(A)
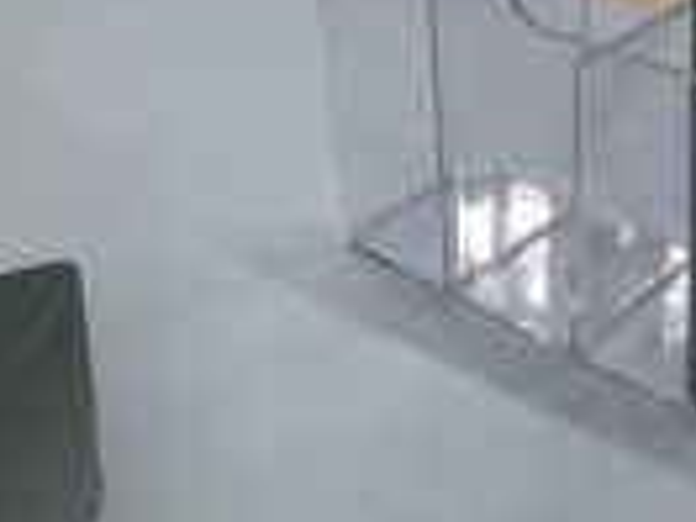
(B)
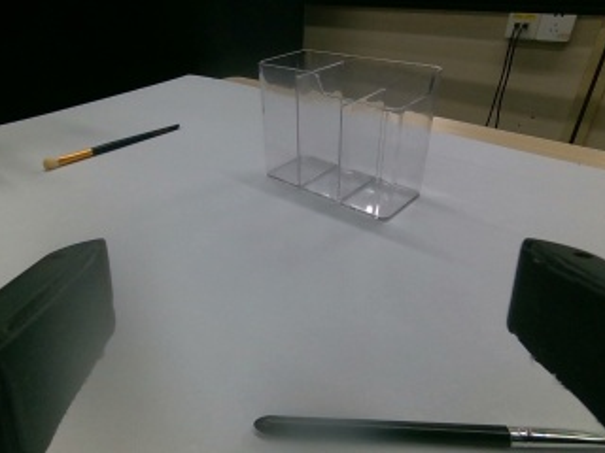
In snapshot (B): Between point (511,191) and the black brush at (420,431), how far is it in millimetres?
239 mm
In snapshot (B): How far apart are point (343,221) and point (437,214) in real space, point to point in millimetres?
71 mm
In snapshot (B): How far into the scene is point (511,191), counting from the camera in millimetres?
343 mm
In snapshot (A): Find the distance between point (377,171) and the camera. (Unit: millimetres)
302 mm
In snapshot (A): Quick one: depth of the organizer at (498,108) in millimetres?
255 mm
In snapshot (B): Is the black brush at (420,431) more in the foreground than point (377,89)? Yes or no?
yes
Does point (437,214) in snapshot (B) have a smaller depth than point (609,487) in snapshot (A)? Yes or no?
no
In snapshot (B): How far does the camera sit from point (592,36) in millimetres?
1225 mm
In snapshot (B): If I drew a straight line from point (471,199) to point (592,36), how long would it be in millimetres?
1240 mm
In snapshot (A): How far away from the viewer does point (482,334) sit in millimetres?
290 mm
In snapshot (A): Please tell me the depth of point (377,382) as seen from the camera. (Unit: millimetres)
278 mm
